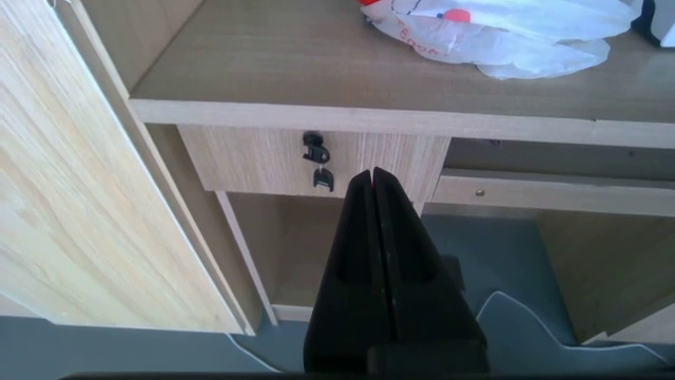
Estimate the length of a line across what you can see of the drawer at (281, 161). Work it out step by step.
Physical size ≈ 29.0 cm
Opposite edges: (191, 157), (440, 169)
Apparent size = √((440 − 191)² + (169 − 157)²) = 249 px
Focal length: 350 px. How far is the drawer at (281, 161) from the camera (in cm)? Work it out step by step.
Depth = focal length × physical size ÷ apparent size = 350 × 29.0 ÷ 249 = 40.8 cm
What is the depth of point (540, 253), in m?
1.071
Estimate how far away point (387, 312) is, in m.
0.072
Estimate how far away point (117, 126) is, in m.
0.341
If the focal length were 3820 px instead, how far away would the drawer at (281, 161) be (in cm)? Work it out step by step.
Depth = focal length × physical size ÷ apparent size = 3820 × 29.0 ÷ 249 = 444.9 cm
